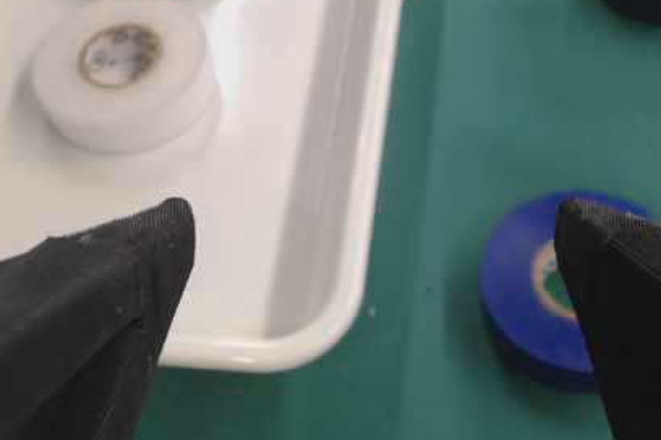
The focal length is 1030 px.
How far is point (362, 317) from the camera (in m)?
0.392
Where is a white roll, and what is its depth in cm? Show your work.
Position in the image: (123, 78)
Edges: (47, 112), (203, 34)
Apparent size = sqrt((203 - 47)^2 + (112 - 34)^2) = 174 px
True size ≈ 7.4 cm
Distance from the camera = focal length * true size / apparent size = 1030 * 7.4 / 174 = 43.8 cm
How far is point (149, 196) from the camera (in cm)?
43.2
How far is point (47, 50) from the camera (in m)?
0.457
